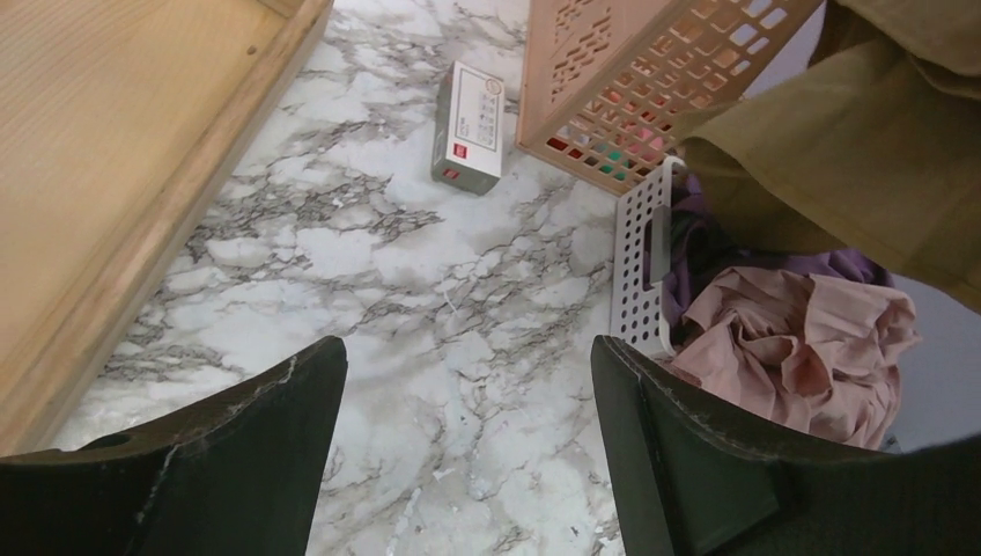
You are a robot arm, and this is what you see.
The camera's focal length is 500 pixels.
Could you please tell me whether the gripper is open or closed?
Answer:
It is open
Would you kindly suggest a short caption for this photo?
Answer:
Small box and baskets on a marbled surface
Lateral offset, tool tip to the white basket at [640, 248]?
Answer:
Right by 15.1 cm
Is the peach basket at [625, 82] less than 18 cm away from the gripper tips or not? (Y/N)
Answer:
N
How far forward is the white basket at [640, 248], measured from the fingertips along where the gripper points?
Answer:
26.0 cm
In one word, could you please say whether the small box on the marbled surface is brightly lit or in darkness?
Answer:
Bright
